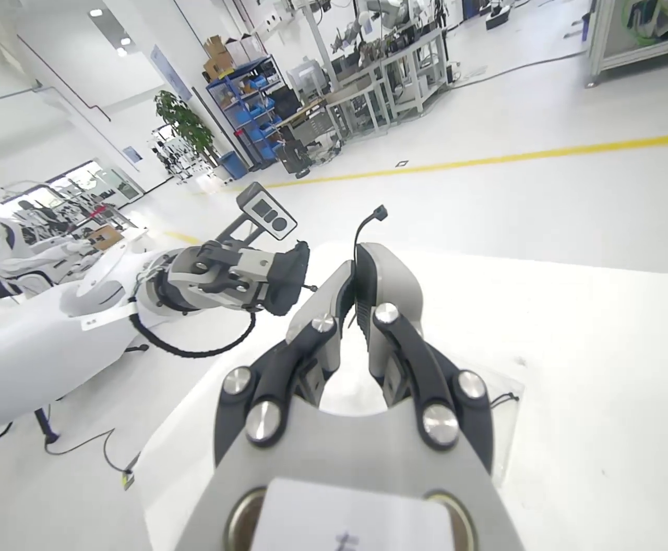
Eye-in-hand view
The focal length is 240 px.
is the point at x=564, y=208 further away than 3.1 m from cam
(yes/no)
No
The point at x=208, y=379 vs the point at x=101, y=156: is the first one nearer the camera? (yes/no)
Yes
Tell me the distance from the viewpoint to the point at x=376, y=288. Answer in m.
0.10 m
